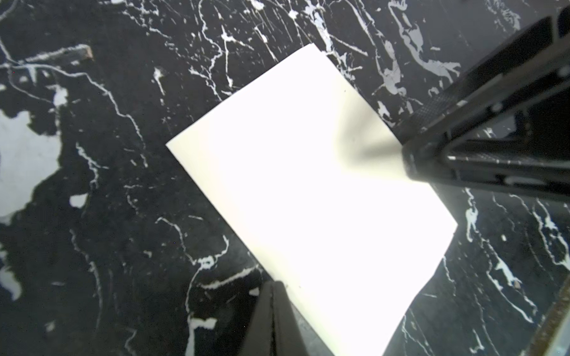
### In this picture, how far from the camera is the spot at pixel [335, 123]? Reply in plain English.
The depth is 12.8 cm.

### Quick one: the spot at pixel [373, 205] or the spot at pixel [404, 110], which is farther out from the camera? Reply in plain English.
I think the spot at pixel [404, 110].

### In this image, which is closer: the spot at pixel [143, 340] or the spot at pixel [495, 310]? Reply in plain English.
Looks like the spot at pixel [143, 340].

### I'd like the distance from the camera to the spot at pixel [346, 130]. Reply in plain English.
The camera is 12.9 cm from the spot at pixel [346, 130].

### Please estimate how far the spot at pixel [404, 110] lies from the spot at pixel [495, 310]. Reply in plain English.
My estimate is 12.9 cm.

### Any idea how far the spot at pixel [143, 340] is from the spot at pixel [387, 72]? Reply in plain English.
Close to 19.2 cm.

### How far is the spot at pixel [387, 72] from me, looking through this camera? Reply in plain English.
Close to 14.9 cm.

